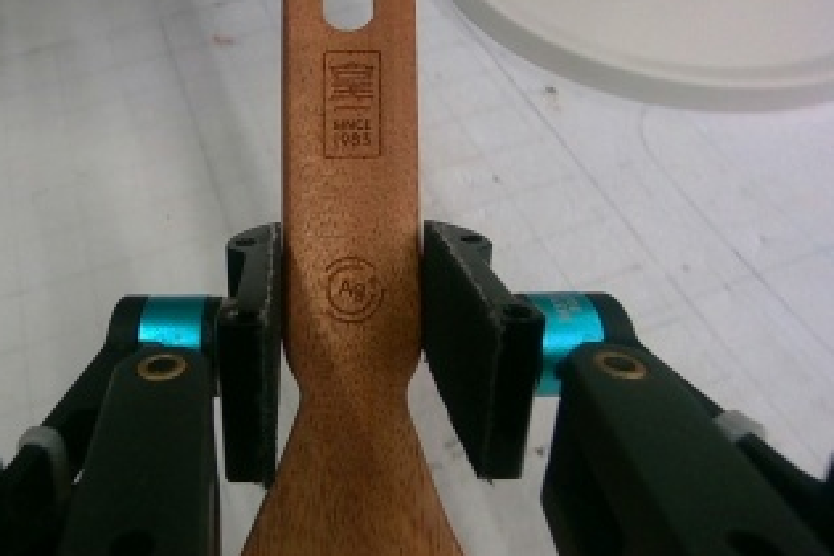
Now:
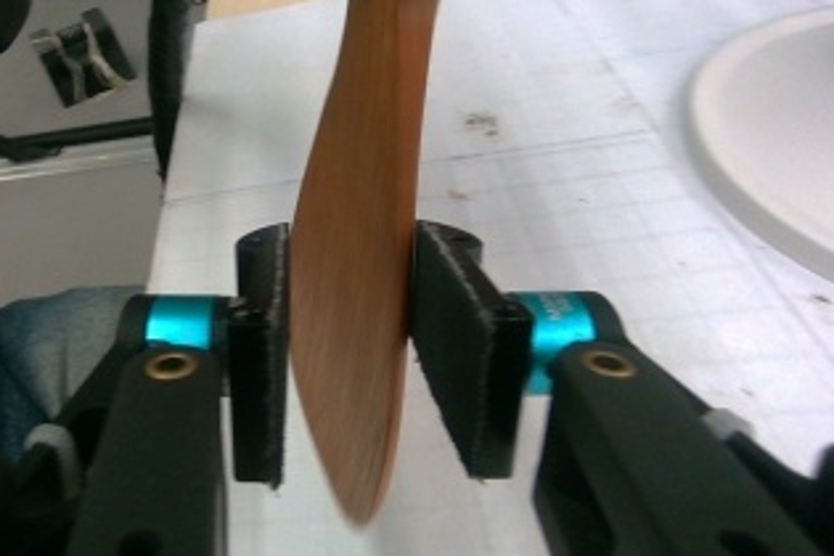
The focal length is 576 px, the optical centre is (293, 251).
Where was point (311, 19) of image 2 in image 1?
out of view
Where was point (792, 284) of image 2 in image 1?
[529, 81]
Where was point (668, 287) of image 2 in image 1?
[427, 99]
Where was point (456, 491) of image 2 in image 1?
hidden
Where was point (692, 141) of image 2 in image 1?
out of view
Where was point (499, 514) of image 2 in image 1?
hidden
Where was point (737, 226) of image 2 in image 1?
[483, 37]
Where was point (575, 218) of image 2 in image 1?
hidden
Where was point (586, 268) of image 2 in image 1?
hidden
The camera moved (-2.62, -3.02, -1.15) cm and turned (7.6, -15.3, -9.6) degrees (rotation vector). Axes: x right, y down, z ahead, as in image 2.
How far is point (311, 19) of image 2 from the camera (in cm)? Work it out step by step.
Same point in image 1: out of view, so can't triangulate
Estimated depth ≈ 40.4 cm
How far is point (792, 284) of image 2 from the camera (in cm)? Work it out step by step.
Same point in image 1: (529, 81)
Lens distortion: small
With the camera's turn undone = (529, 81) rotated by (-7.6, 15.3, 9.6) degrees = (749, 201)
Parallax in y = 201 − 284 = -83 px
Pixels from centre = 201 − 251 = -50 px
Depth = (focal length × move down − pixels from centre × move ahead) ÷ parallax = (576 × (-3.02) − (-50) × (-1.15)) ÷ (-83) = (-1739.52 − 57.5) ÷ (-83) = -1797.02 ÷ (-83) = 21.7 cm
